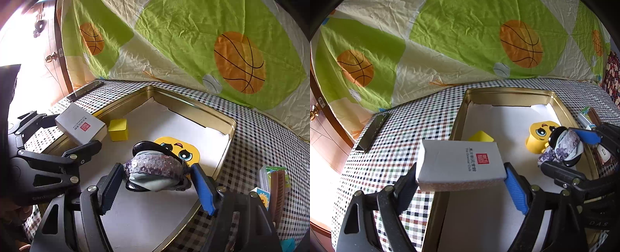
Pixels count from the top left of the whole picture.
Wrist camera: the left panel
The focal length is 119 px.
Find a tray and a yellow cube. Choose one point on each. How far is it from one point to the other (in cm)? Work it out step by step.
Tray: at (230, 124), depth: about 16.5 cm
Yellow cube: at (118, 130), depth: about 17.9 cm
Gap in the image plane: about 17.9 cm
Depth gap = 17.9 - 16.5 = 1.4 cm
Total distance = sqrt(gap in the image plane^2 + depth gap^2) = sqrt(17.9^2 + 1.4^2) = 18.0 cm
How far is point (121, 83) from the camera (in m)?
0.40
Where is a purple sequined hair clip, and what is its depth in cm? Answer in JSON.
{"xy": [155, 168], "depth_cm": 8.7}
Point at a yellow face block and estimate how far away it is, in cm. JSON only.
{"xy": [180, 151], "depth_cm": 14.1}
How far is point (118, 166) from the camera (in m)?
0.10
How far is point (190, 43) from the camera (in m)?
0.22
